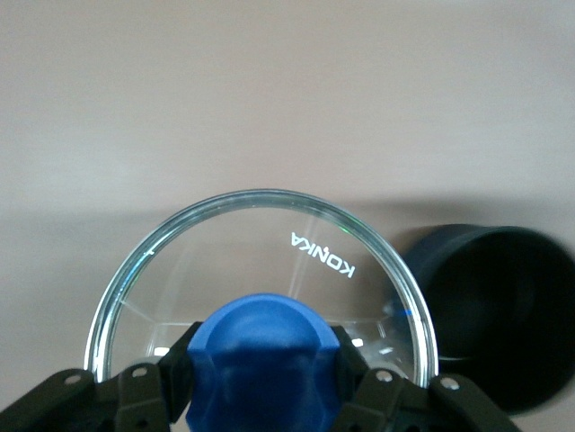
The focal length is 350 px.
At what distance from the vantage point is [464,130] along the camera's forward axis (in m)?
0.361

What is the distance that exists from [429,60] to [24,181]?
1.430 ft

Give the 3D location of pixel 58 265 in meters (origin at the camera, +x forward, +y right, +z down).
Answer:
(0.365, -0.245, 0.048)

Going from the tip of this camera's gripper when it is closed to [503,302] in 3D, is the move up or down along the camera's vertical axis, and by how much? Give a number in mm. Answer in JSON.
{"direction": "down", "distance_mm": 26}

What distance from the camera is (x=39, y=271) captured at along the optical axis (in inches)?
14.39

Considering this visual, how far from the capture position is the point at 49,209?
0.361 m

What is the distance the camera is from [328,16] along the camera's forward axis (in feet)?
1.147

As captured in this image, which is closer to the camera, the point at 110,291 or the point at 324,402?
the point at 324,402

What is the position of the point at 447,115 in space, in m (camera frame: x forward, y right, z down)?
(0.359, 0.164, -0.108)

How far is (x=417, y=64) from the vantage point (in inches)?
13.97

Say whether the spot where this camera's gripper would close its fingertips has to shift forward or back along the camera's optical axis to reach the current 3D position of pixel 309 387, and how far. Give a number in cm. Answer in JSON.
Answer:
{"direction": "back", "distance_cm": 3.2}

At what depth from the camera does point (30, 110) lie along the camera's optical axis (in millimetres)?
353

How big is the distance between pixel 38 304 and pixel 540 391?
0.510 meters

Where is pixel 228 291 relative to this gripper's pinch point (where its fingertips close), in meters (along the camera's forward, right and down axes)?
(0.204, -0.055, 0.013)

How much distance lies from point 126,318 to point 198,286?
8.1 centimetres

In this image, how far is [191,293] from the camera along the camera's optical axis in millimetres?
367

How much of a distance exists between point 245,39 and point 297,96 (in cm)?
7.8

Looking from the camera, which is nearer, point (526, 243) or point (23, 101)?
point (526, 243)

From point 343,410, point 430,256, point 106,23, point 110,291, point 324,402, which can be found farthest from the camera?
point 106,23

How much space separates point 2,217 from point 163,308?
19.2cm

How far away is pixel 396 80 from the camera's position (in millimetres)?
356

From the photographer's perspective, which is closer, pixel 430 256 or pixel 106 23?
pixel 430 256

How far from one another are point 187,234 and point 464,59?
337 mm

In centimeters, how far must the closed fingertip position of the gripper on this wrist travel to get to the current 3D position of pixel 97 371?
8.9

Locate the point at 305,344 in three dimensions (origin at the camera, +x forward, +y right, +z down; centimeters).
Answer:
(13.6, 0.6, 4.9)

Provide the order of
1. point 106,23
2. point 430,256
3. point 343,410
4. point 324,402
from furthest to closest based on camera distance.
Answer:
point 106,23
point 430,256
point 324,402
point 343,410

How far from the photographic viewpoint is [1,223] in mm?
361
